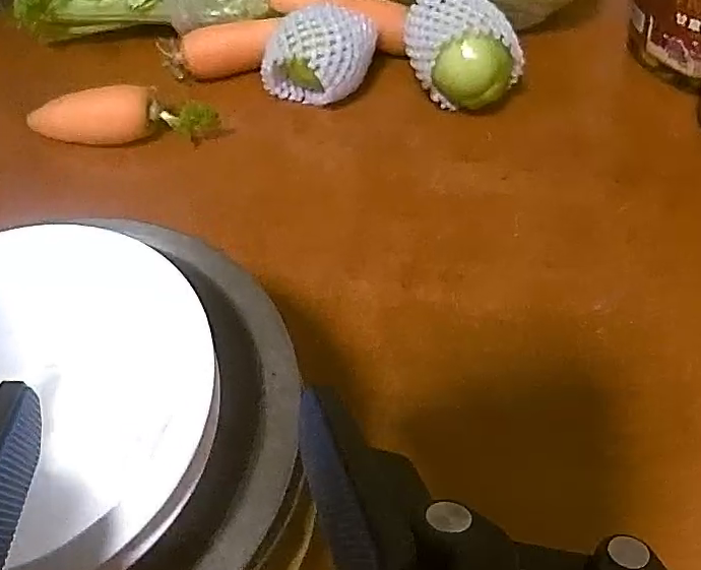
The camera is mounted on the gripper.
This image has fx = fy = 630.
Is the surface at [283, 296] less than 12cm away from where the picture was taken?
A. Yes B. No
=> B
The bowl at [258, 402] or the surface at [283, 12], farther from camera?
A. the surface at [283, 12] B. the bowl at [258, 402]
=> A
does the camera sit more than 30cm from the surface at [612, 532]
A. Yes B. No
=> B
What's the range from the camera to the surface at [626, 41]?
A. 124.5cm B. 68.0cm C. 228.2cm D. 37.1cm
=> D
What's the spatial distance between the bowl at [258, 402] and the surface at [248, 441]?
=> 1.0cm
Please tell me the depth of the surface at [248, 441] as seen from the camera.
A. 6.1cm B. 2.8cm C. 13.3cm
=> C
